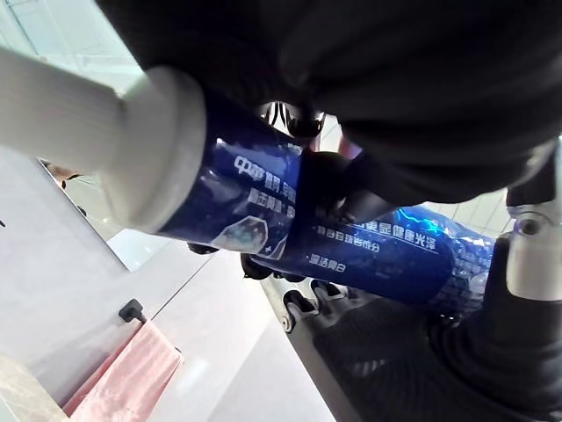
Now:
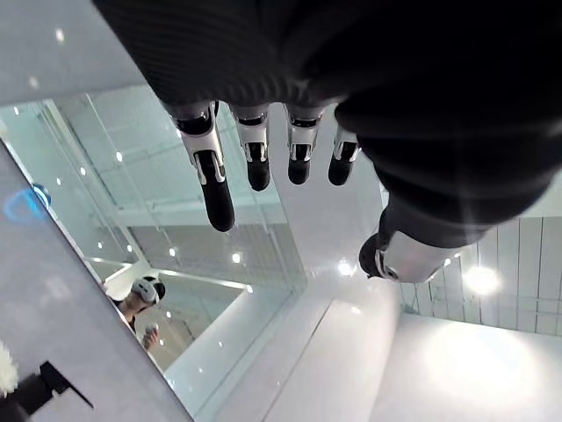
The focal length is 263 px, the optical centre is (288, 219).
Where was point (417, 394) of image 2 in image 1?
hidden
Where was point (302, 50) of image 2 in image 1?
on the gripper
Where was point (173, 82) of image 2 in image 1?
on the gripper
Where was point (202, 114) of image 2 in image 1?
on the gripper
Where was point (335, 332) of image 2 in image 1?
hidden
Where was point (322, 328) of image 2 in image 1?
hidden
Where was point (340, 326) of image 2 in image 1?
hidden
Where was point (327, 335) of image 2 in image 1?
hidden
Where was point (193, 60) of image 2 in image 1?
on the gripper
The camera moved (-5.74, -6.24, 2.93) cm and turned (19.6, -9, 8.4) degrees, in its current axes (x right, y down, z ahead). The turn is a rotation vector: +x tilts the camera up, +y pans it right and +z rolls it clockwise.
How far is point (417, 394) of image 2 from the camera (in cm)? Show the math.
In image 1: hidden, so can't triangulate
Estimated depth ≈ 120.4 cm
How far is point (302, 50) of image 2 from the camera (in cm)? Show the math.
In image 1: it moves with the camera, so can't triangulate
Estimated depth ≈ 4.9 cm
